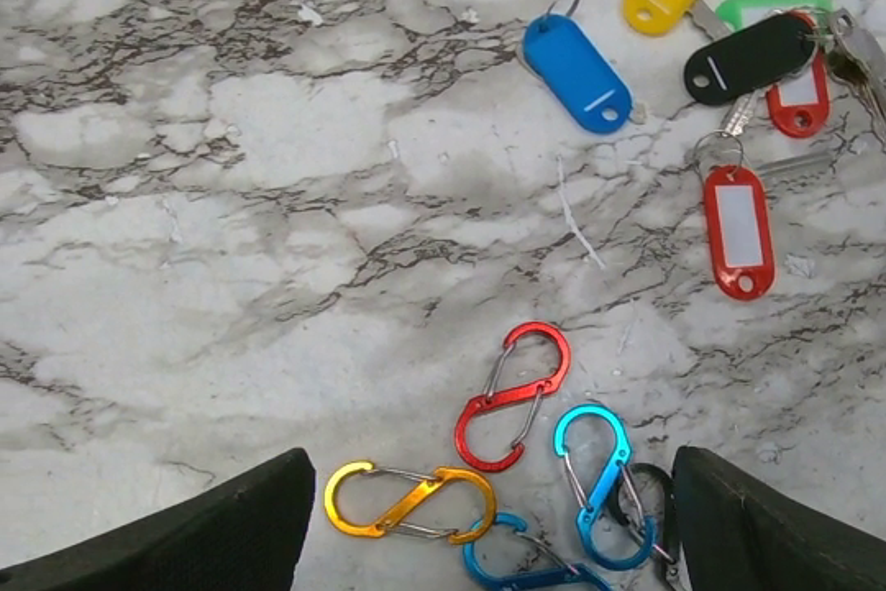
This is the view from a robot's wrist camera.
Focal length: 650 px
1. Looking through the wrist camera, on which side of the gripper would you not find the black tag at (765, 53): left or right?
Left.
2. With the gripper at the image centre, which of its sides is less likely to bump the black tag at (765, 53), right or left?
Left.
